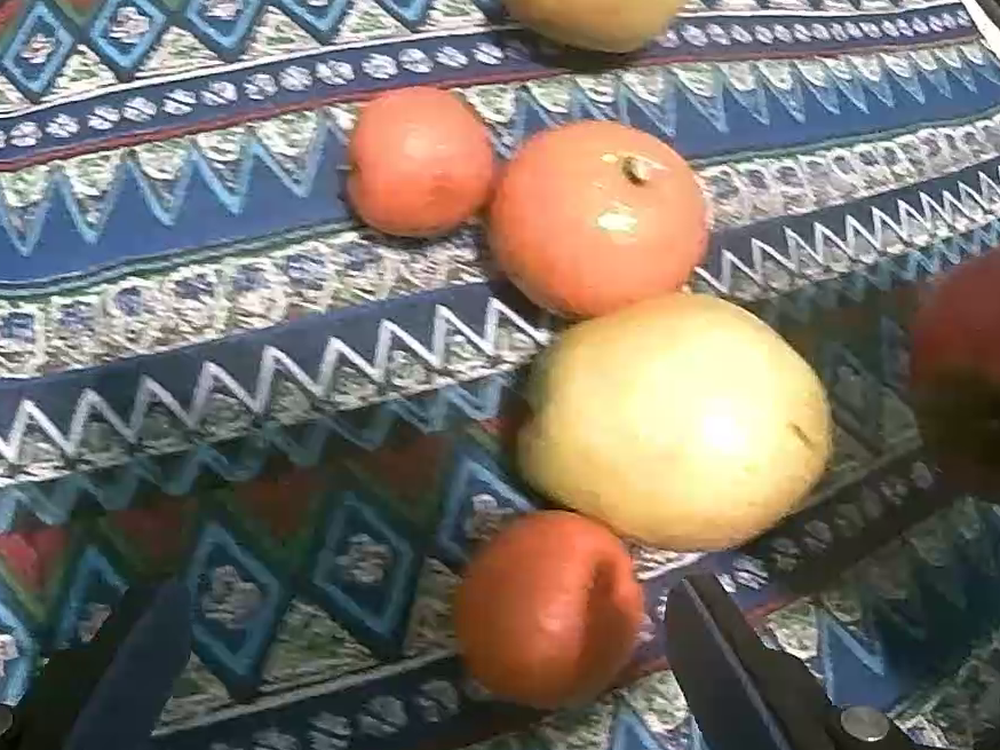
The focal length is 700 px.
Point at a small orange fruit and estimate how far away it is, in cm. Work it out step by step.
Position in the image: (419, 150)
Edges: (349, 162), (493, 162)
Size in the image = 493 - 349 = 144 px
True size ~ 4.1 cm
Depth = focal length * true size / size in the image = 700 * 4.1 / 144 = 19.9 cm
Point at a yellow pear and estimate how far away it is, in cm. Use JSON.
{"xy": [680, 424], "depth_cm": 14.8}
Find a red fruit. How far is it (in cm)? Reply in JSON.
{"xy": [546, 605], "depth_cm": 14.2}
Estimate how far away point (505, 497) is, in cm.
19.5
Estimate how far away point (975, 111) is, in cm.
27.1
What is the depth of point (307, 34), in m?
0.24
